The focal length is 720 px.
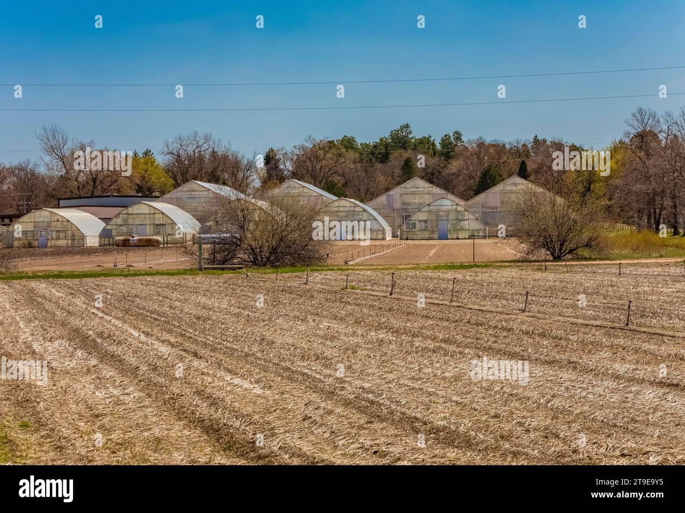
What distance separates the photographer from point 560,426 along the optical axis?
11202 millimetres

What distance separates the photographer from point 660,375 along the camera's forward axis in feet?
48.0

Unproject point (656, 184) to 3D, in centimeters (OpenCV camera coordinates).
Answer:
(3263, -746, 7475)

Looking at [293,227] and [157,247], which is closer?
[293,227]

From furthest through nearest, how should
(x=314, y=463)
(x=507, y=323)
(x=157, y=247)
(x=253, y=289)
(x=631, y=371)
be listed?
(x=157, y=247) → (x=253, y=289) → (x=507, y=323) → (x=631, y=371) → (x=314, y=463)

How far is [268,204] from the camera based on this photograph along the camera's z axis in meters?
48.6

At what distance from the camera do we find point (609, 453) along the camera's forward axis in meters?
9.87

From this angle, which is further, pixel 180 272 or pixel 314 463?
pixel 180 272

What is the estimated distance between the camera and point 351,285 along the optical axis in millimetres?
33751

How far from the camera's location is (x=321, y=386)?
14.1 meters

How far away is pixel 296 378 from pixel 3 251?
125 feet

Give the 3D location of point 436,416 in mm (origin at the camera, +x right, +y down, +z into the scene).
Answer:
(1547, 2631, 11823)

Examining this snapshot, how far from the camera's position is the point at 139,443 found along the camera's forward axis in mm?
10448

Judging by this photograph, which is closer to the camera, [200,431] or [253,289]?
[200,431]

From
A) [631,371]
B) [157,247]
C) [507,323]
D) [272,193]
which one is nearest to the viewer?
[631,371]

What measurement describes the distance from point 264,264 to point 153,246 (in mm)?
31456

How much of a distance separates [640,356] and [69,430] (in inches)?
487

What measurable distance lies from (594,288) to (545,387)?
18.3 metres

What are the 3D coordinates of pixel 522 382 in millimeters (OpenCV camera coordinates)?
(3575, 2503, 14272)

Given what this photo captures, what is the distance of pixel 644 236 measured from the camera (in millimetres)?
56952

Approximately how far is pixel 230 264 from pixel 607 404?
36.5 meters

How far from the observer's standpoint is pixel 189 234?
253 feet

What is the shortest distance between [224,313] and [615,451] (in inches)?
668
